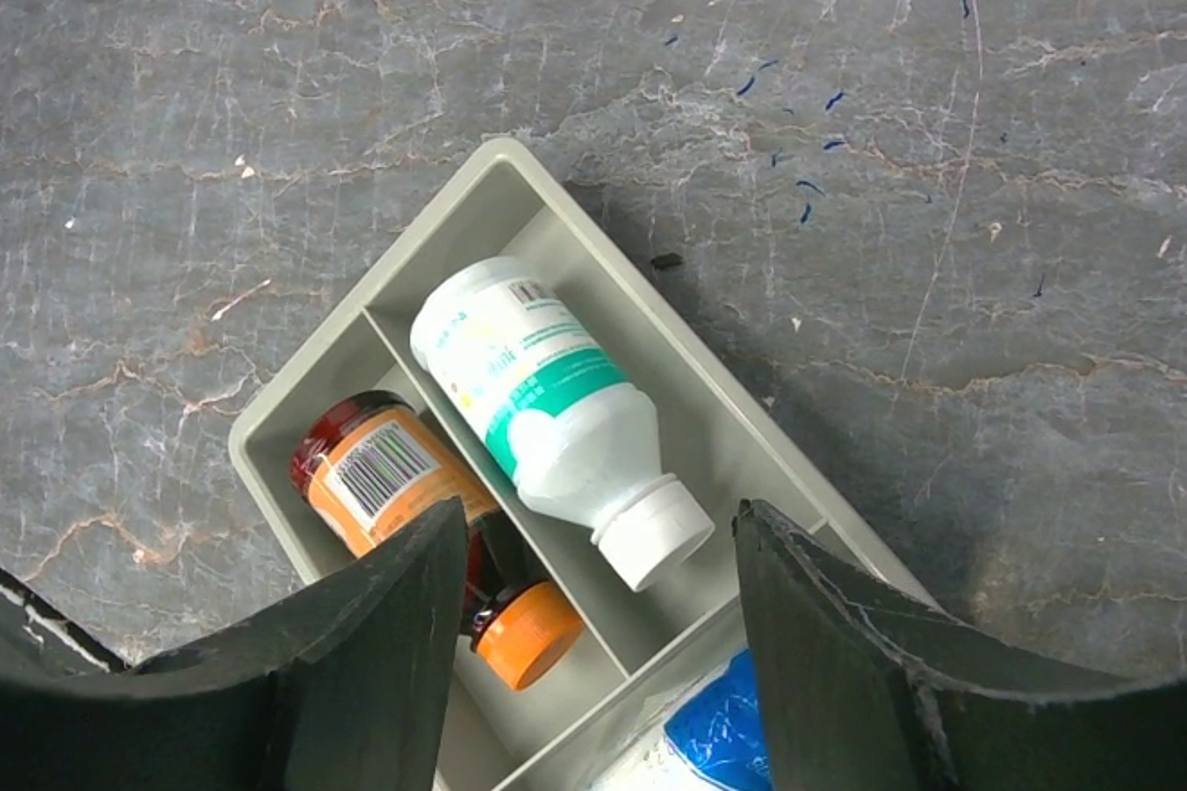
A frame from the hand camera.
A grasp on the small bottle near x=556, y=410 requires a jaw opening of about 4.2 cm.
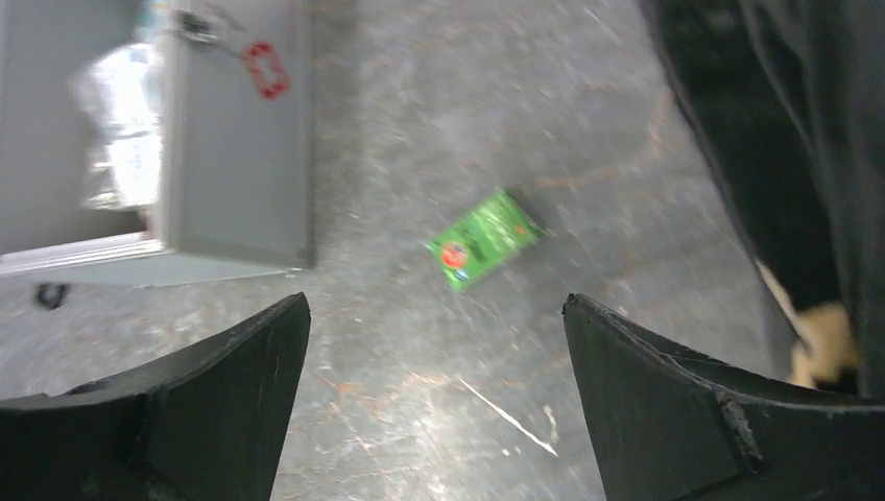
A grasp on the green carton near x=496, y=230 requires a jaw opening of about 3.3 cm.
